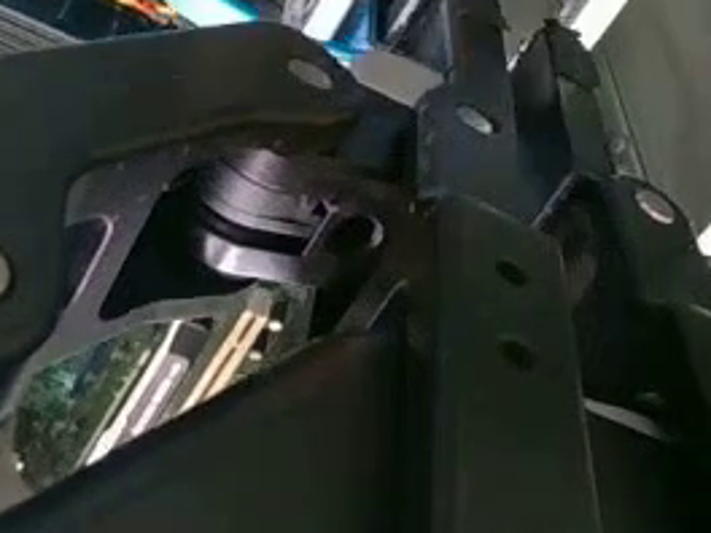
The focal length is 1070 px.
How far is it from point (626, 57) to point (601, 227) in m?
0.196

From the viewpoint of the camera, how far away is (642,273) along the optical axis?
110 mm

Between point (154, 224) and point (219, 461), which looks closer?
point (219, 461)

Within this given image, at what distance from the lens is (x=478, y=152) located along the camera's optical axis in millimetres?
115

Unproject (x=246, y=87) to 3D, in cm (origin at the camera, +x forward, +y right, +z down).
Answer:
(10.4, -1.1, -1.8)

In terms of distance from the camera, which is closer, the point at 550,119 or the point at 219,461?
the point at 219,461

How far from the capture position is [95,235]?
0.093m

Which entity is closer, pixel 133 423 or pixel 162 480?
pixel 162 480

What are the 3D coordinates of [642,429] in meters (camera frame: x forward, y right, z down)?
(0.094, 0.025, 0.014)

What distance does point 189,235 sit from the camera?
0.106 meters

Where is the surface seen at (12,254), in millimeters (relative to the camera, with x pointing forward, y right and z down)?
(74, -23, -1)

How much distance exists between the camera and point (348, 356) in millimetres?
84

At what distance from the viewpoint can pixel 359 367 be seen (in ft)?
0.275

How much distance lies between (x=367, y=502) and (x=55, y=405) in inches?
15.10

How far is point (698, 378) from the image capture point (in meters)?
0.091

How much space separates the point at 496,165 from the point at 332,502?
0.052 m

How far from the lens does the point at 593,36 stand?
0.587 ft

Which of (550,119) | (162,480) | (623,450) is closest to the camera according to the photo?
(162,480)

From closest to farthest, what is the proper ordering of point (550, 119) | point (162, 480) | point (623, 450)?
point (162, 480), point (623, 450), point (550, 119)

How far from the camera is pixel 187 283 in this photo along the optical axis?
0.345 feet
